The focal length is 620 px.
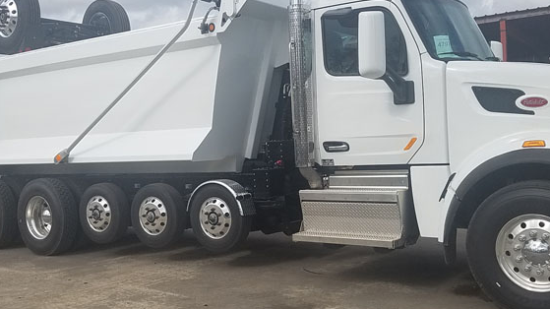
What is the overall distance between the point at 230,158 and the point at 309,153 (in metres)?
1.29

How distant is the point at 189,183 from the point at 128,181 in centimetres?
101

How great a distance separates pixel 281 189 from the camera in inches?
266

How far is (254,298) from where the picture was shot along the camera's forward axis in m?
5.66

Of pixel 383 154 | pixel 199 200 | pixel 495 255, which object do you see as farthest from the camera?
pixel 199 200

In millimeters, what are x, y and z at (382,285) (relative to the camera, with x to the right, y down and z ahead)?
(1021, 1249, 5940)

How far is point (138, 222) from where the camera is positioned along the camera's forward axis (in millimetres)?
7426

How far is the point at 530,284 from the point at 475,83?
1.64 m

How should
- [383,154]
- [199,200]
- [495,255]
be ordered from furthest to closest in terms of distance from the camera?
[199,200]
[383,154]
[495,255]

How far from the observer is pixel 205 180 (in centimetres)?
718

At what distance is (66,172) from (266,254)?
9.68 ft

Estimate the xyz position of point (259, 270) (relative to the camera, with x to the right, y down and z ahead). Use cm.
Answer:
(-17, 126, 687)

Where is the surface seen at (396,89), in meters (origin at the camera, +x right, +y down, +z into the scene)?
(1.05, -0.57, 5.37)

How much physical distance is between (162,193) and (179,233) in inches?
19.8

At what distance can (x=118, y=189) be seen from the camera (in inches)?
306

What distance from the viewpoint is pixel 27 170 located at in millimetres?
8947

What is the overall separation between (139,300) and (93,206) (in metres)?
2.45

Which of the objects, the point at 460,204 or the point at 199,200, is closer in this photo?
the point at 460,204

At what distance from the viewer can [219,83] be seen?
263 inches

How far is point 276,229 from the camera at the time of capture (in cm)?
705

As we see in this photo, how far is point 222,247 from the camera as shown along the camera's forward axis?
668 centimetres

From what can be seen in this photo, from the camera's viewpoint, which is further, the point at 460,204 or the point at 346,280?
the point at 346,280

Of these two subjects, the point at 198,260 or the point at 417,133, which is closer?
the point at 417,133
